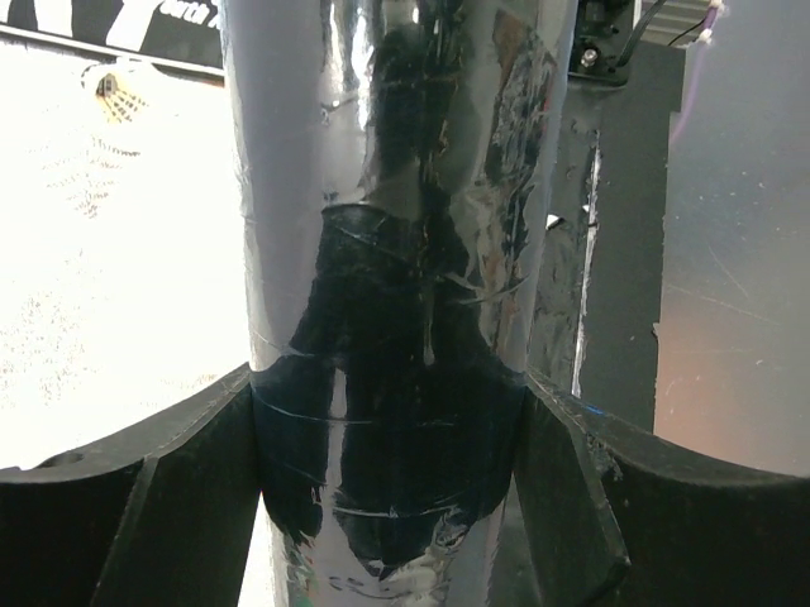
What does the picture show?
A close-up of a long, glossy dark object in shiny wrapping between two black gripper fingers, with bright white and grey surfaces behind it.
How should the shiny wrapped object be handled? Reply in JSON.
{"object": "shiny wrapped object", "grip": "hold it by both sides with even, gentle pressure", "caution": "the smooth wrap may slip or tear, so avoid squeezing hard or dragging it over edges"}
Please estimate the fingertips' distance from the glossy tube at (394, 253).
about 74mm
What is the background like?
Behind the object are a bright white area on the left and dark and grey, scuffed surfaces on the right.
